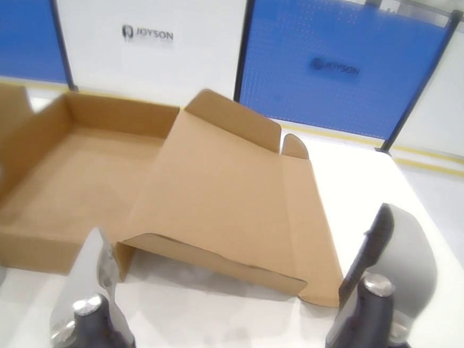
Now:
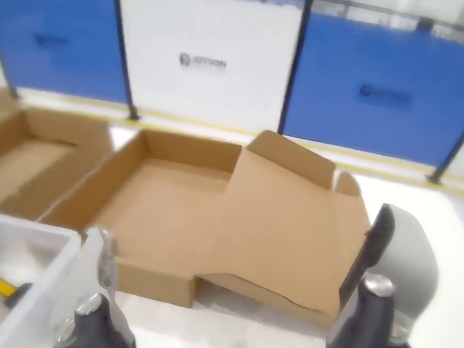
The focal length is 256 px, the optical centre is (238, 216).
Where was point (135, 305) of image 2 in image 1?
[56, 285]
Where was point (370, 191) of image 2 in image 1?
[318, 153]
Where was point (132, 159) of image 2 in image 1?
[52, 127]
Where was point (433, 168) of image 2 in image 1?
[381, 140]
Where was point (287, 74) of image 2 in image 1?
[239, 48]
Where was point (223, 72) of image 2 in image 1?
[170, 45]
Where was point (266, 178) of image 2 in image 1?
[206, 141]
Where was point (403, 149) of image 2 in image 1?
[356, 123]
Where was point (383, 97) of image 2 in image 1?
[335, 71]
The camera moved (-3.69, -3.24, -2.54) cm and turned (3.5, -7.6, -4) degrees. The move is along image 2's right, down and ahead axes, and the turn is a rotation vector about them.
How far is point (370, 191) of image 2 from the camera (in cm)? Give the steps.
Match in image 1: (318, 153)
Lens distortion: small
Corrected for the turn = (318, 153) rotated by (-3.5, 7.6, 4) degrees = (360, 174)
Disparity in y = 174 - 191 = -17 px
Pixels from centre = 174 - 216 = -42 px
Depth = (focal length · move down - pixels from centre · move ahead) / disparity = (256 · (-3.24) - (-42) · (-2.54)) / (-17) = (-829.44 - 106.68) / (-17) = -936.12 / (-17) = 55.1 cm
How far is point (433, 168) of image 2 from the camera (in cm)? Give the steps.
Match in image 1: (381, 140)
Lens distortion: too large to triangulate
Estimated depth ≈ 230.1 cm
